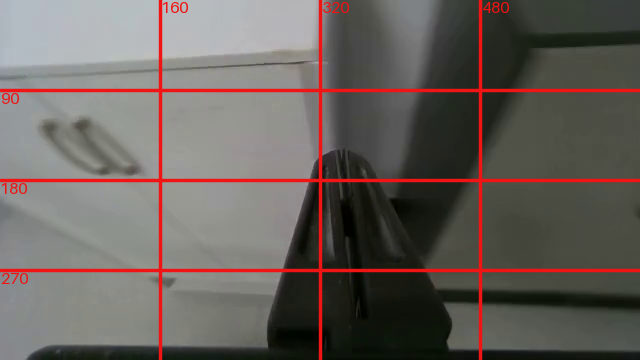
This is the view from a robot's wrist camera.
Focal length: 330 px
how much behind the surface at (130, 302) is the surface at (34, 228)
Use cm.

About 15.6 centimetres.

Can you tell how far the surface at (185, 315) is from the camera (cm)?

About 97.8 centimetres.

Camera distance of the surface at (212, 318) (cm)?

About 96.1 centimetres.

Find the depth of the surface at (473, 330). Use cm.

About 85.1 centimetres.

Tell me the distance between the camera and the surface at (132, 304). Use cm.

About 102.3 centimetres.

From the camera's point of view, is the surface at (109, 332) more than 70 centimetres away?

Yes.

